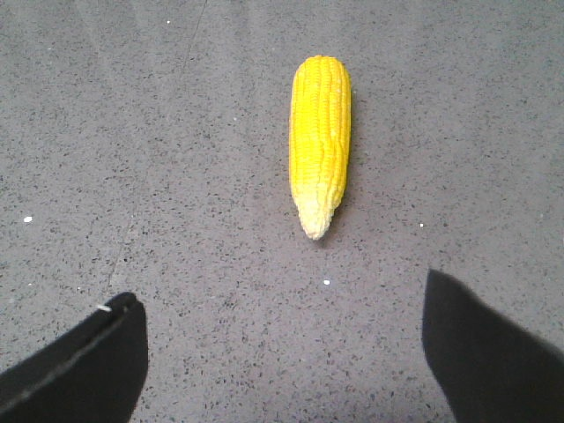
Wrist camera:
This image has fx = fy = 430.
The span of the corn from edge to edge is 4 centimeters.
